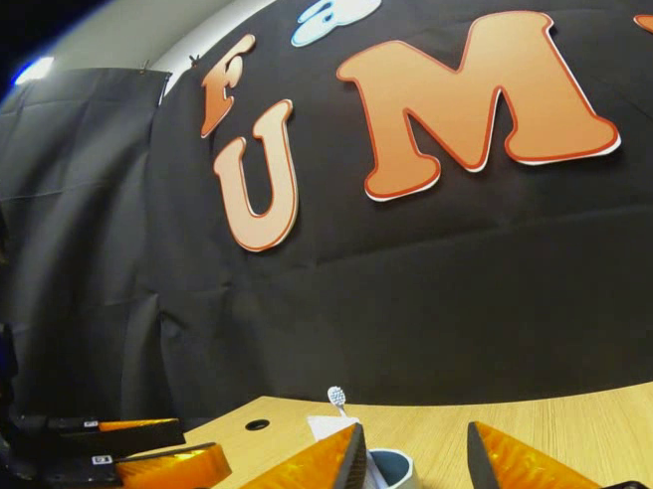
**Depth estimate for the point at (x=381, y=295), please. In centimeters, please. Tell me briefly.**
Measured from the camera, the point at (x=381, y=295) is 47.9 centimeters away.

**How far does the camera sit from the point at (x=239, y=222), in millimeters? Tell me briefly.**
Relative to the camera, the point at (x=239, y=222) sits at a depth of 666 millimeters.

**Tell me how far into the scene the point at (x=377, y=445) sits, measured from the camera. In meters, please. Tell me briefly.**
Measured from the camera, the point at (x=377, y=445) is 0.368 meters away.

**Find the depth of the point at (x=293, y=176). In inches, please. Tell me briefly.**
From the lens, the point at (x=293, y=176) is about 21.9 inches away.

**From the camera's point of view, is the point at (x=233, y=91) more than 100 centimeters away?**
no

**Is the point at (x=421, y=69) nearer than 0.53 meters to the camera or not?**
yes

